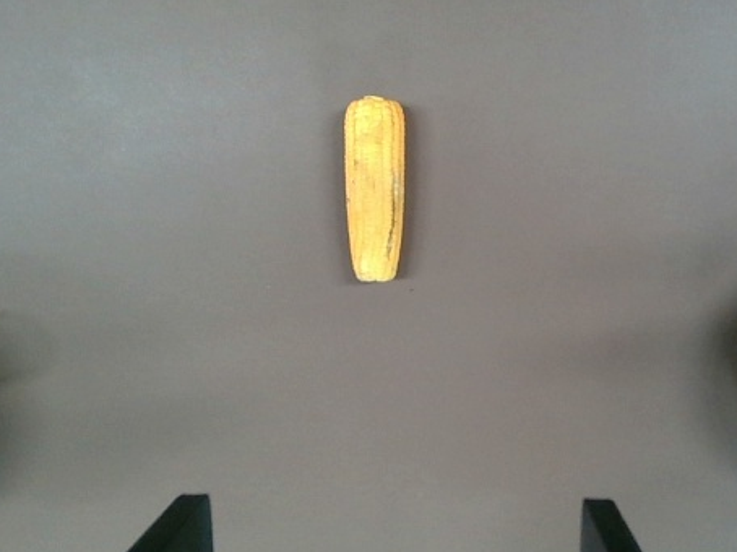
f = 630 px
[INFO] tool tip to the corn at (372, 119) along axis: 362 millimeters
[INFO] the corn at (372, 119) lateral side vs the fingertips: left
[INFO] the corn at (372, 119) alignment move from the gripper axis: left 43 millimeters / up 152 millimeters
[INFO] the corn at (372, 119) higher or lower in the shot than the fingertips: higher
